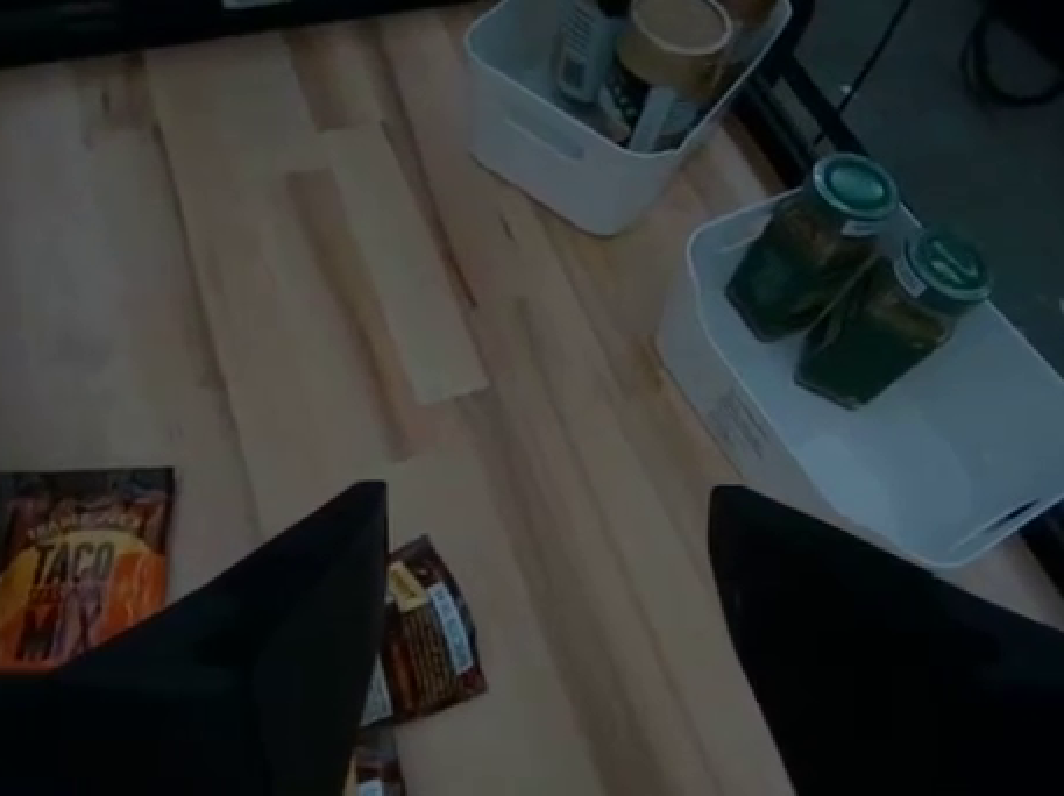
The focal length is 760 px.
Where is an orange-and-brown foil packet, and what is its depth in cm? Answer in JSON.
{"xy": [75, 571], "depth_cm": 34.0}
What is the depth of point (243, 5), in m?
0.508
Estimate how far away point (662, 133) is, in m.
0.446
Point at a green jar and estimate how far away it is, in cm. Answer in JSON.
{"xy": [816, 250], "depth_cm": 38.4}
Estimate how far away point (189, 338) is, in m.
0.413
